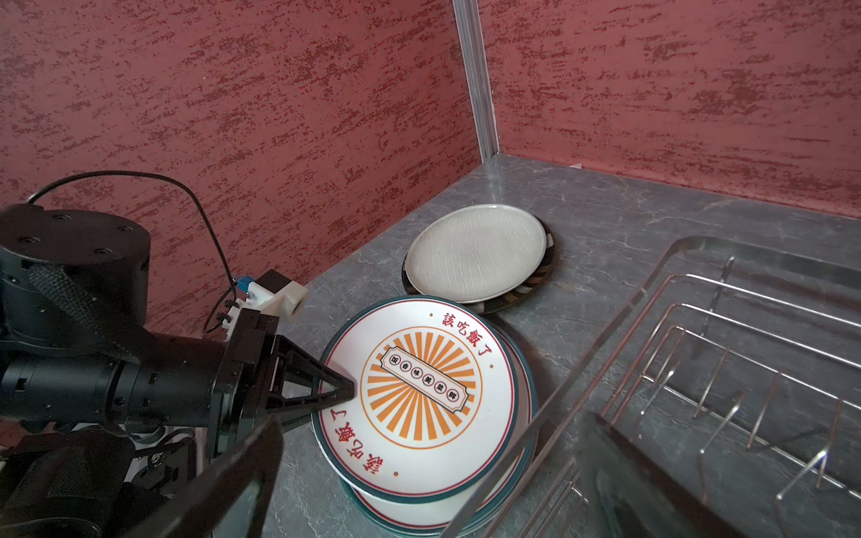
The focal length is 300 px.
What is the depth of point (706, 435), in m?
0.238
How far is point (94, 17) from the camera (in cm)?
36.0
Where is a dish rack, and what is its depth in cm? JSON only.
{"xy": [719, 370], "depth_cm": 26.6}
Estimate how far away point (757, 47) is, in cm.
33.8
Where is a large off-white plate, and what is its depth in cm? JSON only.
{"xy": [476, 253], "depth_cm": 45.9}
